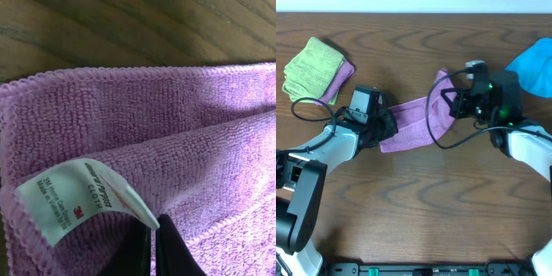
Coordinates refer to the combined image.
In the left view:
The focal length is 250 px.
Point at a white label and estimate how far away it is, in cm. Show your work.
Pixel: (82, 201)
Edges: (25, 209), (135, 191)
Apparent span = √((135 - 25)² + (209 - 191)²) = 111 px
True span ≈ 3.4 cm
Distance from the camera = focal length × true span / apparent span = 250 × 3.4 / 111 = 7.7 cm
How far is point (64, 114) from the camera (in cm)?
8.4
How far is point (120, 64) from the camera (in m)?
0.097
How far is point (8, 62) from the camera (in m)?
0.079
